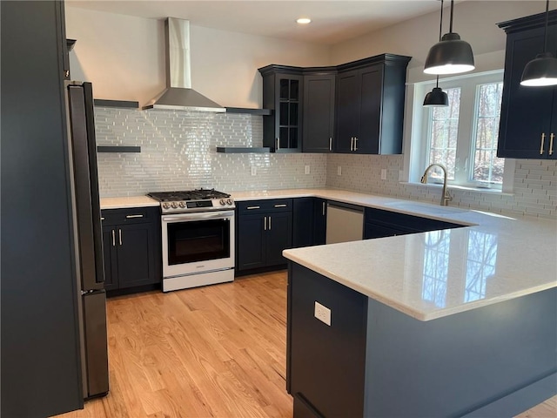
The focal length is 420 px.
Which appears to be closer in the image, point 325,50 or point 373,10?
point 373,10

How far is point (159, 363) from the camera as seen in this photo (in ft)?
9.19

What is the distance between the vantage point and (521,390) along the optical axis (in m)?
2.28

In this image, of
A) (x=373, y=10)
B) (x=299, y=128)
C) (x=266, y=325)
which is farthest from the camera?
(x=299, y=128)

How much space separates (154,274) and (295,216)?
1681 millimetres

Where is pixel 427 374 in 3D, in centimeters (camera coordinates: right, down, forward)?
(69, 76, 191)

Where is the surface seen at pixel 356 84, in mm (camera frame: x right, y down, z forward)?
(855, -1371, 4578)

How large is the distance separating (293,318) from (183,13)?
3.34m

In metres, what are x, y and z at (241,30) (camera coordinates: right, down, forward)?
(-0.42, -2.02, 4.71)

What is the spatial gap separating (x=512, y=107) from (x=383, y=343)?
7.15ft

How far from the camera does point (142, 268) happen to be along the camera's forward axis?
158 inches

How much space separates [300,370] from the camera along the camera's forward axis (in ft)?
7.13

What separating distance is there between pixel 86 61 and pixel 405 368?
3.97 metres

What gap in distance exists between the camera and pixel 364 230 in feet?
13.7

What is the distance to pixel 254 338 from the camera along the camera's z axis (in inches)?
125

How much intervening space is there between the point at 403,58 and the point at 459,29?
1.96 feet

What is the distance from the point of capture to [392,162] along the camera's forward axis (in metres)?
4.66

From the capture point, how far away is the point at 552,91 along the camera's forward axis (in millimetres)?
2746

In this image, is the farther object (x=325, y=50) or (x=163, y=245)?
(x=325, y=50)

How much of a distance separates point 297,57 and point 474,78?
2.23 metres

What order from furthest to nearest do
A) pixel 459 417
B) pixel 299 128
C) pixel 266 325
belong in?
pixel 299 128 → pixel 266 325 → pixel 459 417

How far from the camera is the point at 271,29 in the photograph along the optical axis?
466cm

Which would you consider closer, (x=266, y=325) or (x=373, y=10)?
(x=266, y=325)
